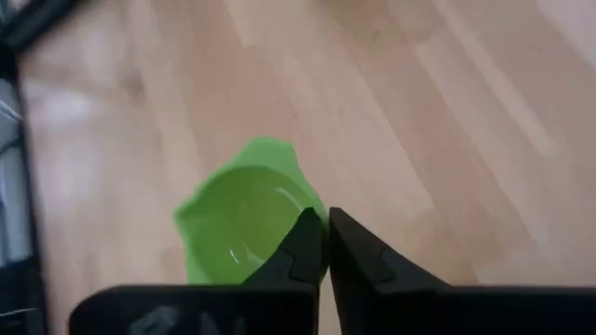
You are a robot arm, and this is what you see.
Which is at less depth: the point at (x=81, y=86) or the point at (x=256, y=200)? the point at (x=256, y=200)
More than 20in between the camera and the point at (x=401, y=57)? no
Camera distance of the point at (x=85, y=310)? 1.4in
